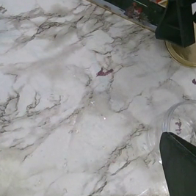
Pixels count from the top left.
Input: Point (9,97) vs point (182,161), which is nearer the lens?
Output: Point (182,161)
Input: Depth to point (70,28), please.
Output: About 43.0 cm
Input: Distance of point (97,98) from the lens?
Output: About 40.4 cm
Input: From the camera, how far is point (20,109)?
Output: About 37.0 cm
